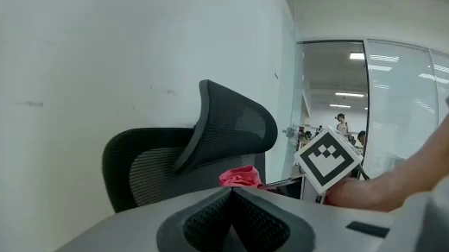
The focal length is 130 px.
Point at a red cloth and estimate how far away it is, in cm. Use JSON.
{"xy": [241, 179], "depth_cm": 22.7}
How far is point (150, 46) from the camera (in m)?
0.24
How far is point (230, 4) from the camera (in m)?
0.43
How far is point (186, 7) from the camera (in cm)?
29.0
